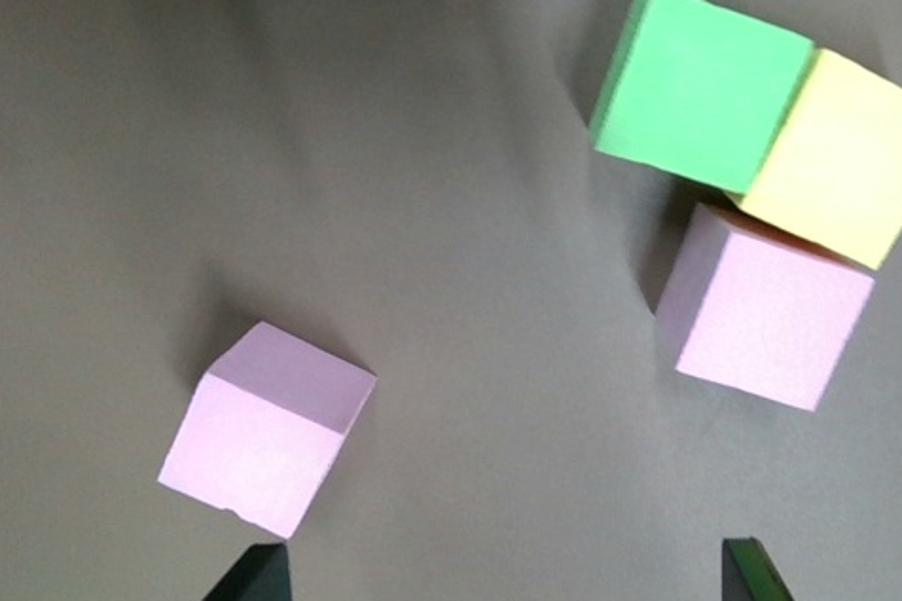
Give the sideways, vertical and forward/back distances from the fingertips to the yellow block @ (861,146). 123 millimeters right, 96 millimeters up, 114 millimeters forward
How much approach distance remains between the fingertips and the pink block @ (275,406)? Approx. 137 millimeters
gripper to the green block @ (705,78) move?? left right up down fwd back 65 millimeters right, 120 millimeters up, 109 millimeters forward
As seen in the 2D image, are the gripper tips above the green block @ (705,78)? No
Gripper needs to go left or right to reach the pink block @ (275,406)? Left
